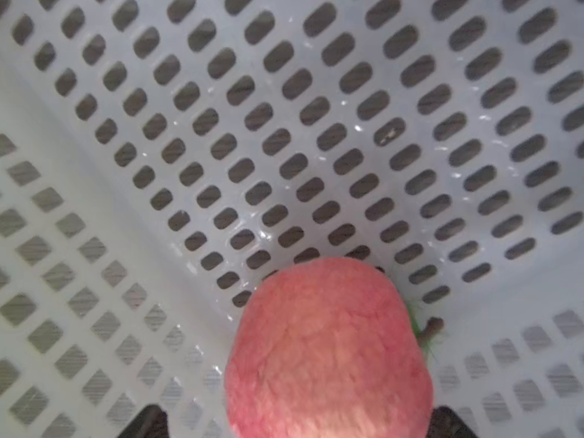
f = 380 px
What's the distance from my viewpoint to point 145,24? Around 0.120 m
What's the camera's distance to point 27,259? Around 0.121 m
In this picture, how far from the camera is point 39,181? Around 0.133 m
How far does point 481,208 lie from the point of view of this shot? Around 0.120 m
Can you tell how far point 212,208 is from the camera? Around 0.140 m
